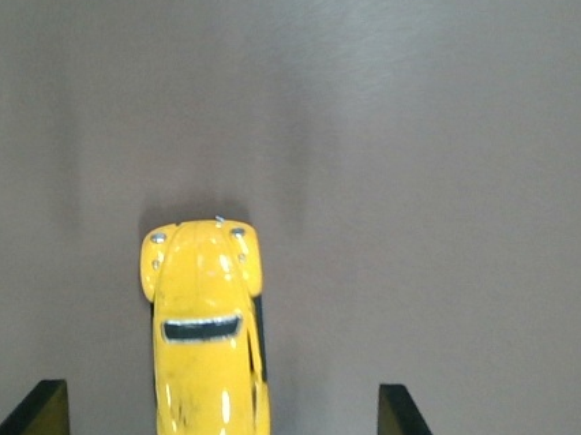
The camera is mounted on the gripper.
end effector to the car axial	29 mm
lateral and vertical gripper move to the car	left by 9 mm; up by 4 mm
